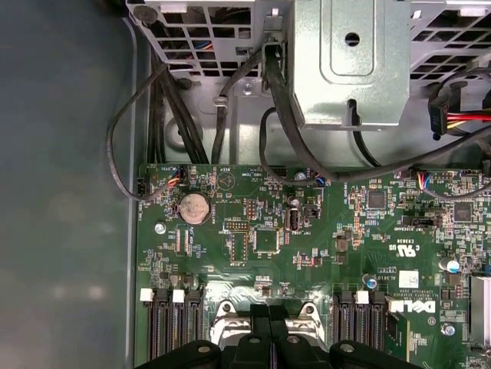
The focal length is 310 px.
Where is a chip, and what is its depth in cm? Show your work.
Pixel: (462, 209)
Edge pixels: (463, 202), (463, 221)
Span in pixels = 221 − 202 = 19 px
Actual span ≈ 1.3 cm
Distance = focal length × actual span ÷ span in pixels = 310 × 1.3 ÷ 19 = 21.2 cm
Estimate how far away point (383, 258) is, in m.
0.20
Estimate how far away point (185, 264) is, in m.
0.21
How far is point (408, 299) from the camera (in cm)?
20.3
